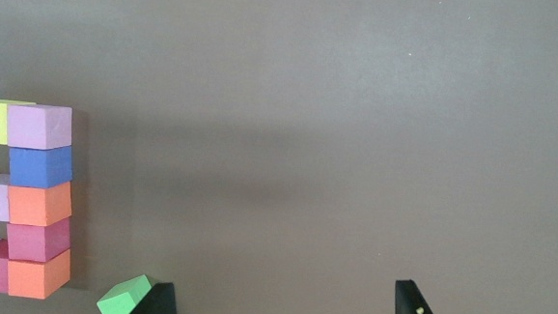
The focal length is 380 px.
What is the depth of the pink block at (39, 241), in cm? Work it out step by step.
Physical size ≈ 5.7 cm
Opposite edges: (38, 226), (41, 261)
Size in pixels = √((41 − 38)² + (261 − 226)²) = 35 px
Depth = focal length × physical size ÷ size in pixels = 380 × 5.7 ÷ 35 = 61.9 cm
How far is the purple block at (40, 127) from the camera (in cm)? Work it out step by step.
Physical size ≈ 6.6 cm
Opposite edges: (40, 105), (40, 149)
Size in pixels = 149 − 105 = 44 px
Depth = focal length × physical size ÷ size in pixels = 380 × 6.6 ÷ 44 = 57.0 cm
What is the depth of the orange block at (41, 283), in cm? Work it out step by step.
Physical size ≈ 6.2 cm
Opposite edges: (37, 262), (44, 299)
Size in pixels = √((44 − 37)² + (299 − 262)²) = 38 px
Depth = focal length × physical size ÷ size in pixels = 380 × 6.2 ÷ 38 = 62.0 cm
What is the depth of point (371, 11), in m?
0.564
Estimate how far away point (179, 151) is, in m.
0.612
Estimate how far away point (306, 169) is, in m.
0.607
